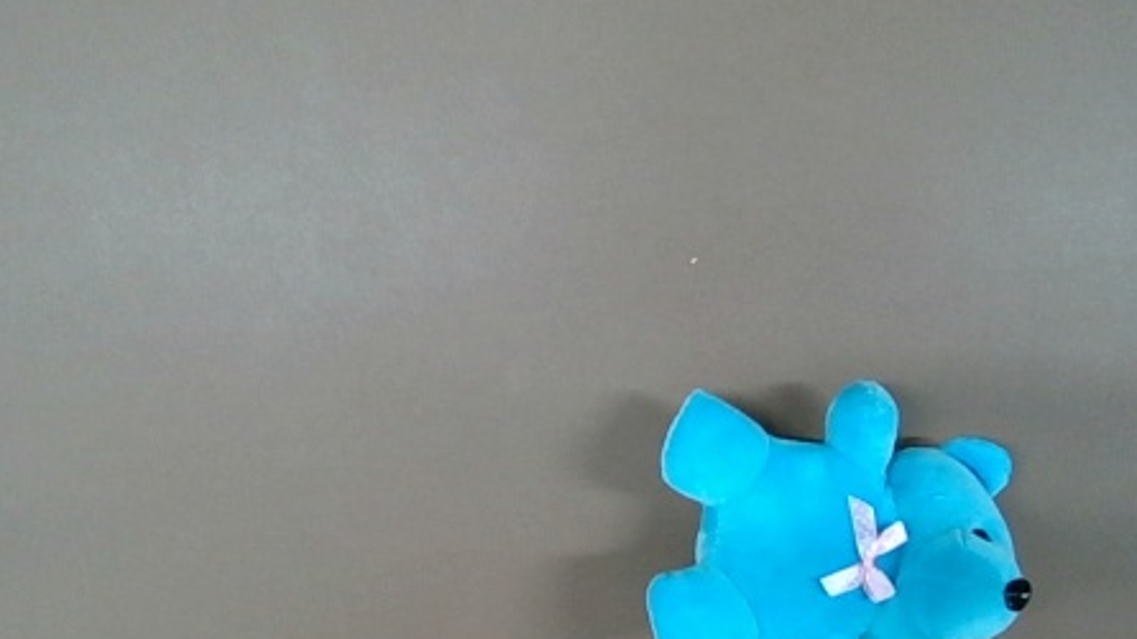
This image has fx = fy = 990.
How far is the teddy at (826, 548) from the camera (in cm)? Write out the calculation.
Physical span ≈ 15.9 cm
Edges: (696, 555), (1012, 540)
Apparent span = sqrt((1012 - 696)^2 + (555 - 540)^2) = 316 px
Depth = focal length * physical span / apparent span = 990 * 15.9 / 316 = 49.8 cm
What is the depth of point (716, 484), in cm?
50.1
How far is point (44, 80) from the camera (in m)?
0.530
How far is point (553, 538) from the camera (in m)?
0.558
